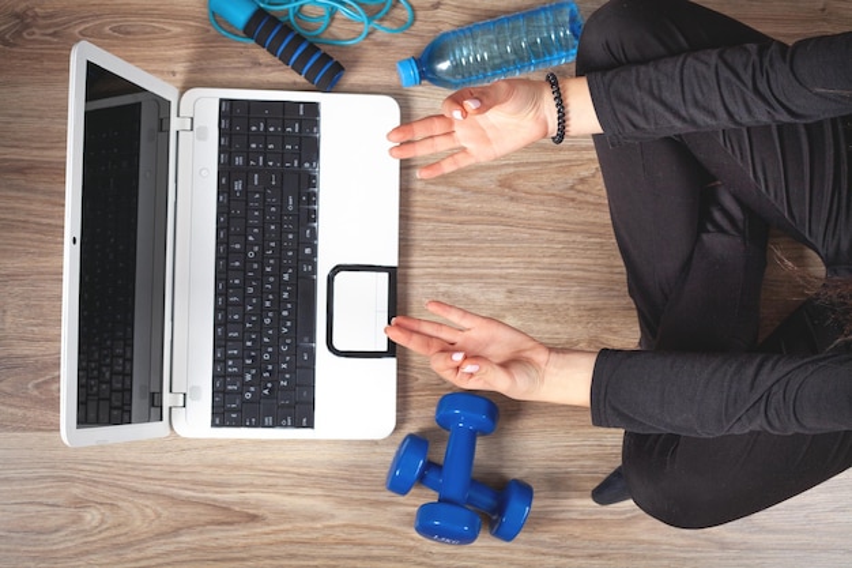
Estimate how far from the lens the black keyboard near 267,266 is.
About 4.3 feet
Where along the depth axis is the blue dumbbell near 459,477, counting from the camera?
About 4.3 feet
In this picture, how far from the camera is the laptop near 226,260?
About 4.3 feet
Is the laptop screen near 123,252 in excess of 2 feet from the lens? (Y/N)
Y
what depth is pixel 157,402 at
About 4.2 feet
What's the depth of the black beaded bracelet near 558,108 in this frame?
About 4.1 feet
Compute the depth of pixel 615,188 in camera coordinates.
About 4.2 feet
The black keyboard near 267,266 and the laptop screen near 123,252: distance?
About 0.5 feet
